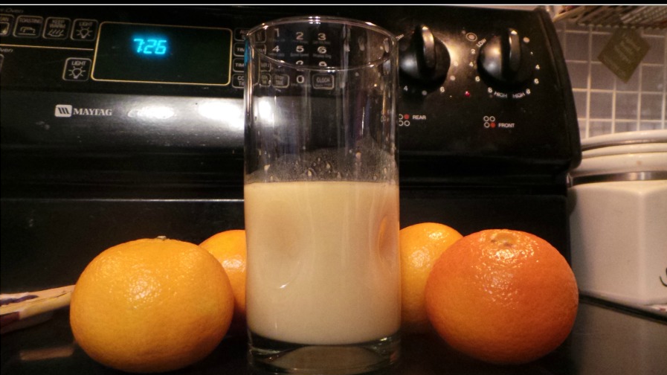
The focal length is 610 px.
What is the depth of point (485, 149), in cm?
40.1
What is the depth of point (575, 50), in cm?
58.4
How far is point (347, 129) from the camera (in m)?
0.273
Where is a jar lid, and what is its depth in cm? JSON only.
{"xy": [642, 162], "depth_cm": 42.8}
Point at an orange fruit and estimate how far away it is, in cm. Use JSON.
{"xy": [152, 305], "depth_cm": 25.9}
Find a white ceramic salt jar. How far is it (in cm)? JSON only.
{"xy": [653, 216], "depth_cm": 41.2}
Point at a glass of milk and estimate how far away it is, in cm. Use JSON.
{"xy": [320, 196], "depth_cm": 26.3}
